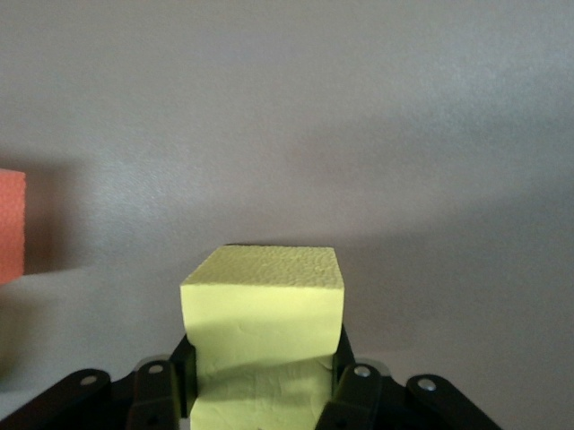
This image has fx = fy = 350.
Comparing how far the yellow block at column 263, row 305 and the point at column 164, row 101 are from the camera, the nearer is the yellow block at column 263, row 305.
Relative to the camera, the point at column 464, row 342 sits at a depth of 185mm.
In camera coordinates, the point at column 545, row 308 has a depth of 180mm.
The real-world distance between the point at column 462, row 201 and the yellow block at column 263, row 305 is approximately 115mm.
